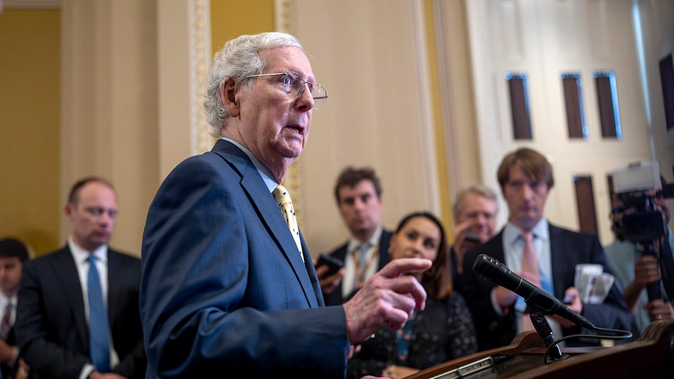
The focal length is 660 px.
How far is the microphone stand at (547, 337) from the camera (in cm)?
153.3
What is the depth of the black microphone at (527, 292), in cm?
155.4
